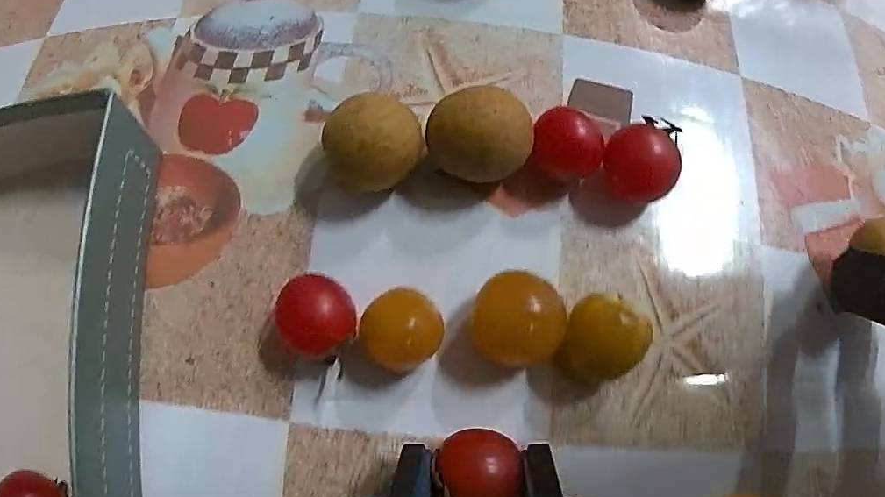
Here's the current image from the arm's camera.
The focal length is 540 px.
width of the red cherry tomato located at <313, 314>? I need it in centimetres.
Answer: around 1.9 centimetres
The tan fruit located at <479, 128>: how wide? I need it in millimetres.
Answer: around 27 millimetres
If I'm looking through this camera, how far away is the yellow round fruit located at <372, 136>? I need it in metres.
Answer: around 0.123 metres
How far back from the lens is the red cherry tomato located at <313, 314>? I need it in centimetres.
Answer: around 12.2 centimetres
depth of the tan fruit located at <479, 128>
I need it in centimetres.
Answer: around 12.6 centimetres
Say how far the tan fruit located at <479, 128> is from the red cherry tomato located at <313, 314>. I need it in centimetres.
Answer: around 6.0 centimetres
